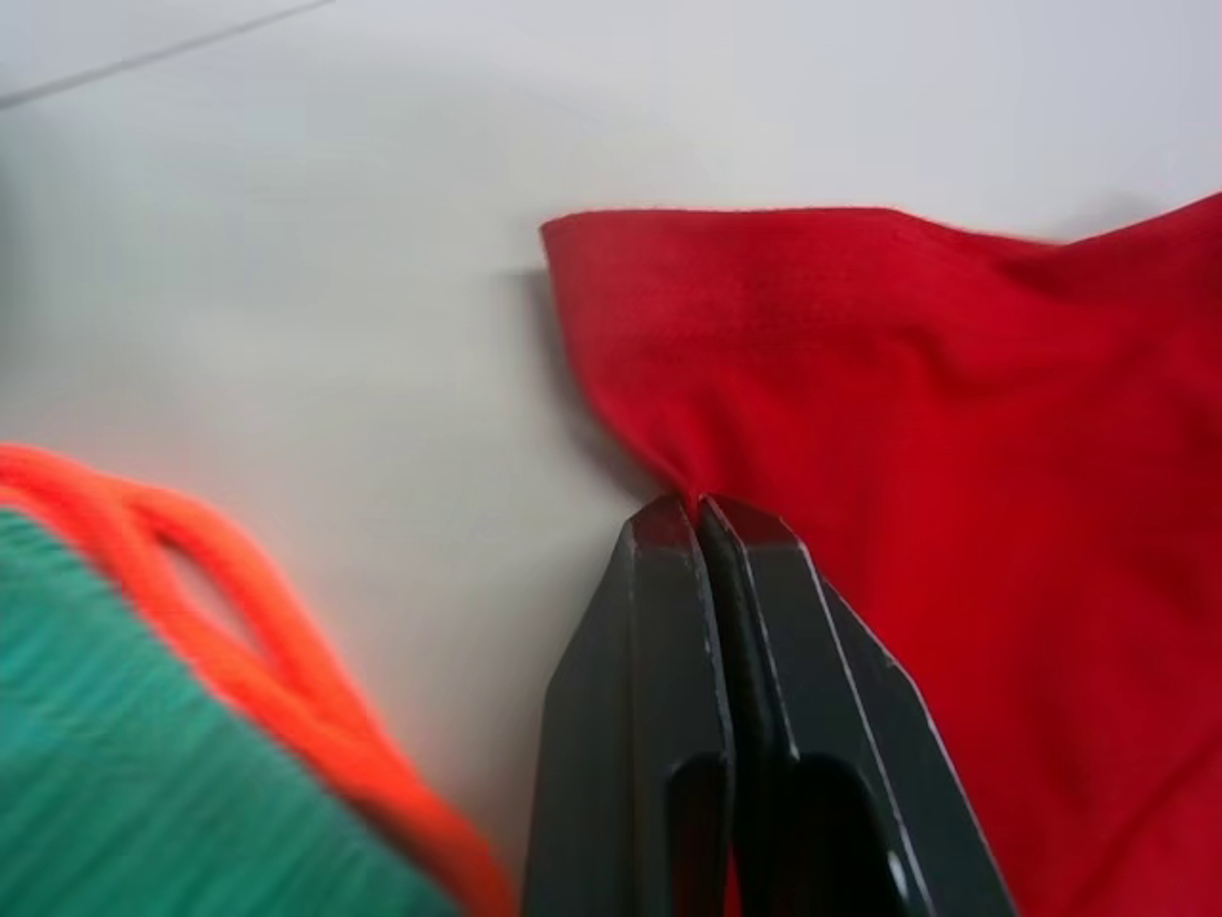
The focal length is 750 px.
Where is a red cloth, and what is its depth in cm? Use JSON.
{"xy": [978, 419], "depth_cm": 11.2}
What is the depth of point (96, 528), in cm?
7.5
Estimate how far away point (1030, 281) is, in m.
0.120
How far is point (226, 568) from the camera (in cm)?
8.2
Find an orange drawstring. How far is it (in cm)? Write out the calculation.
Pixel: (125, 524)
Endpoints: (44, 451), (481, 837)
Apparent size = sqrt((481 - 44)^2 + (837 - 451)^2) = 583 px
Real size: about 6.5 cm
Distance from the camera = focal length * real size / apparent size = 750 * 6.5 / 583 = 8.4 cm
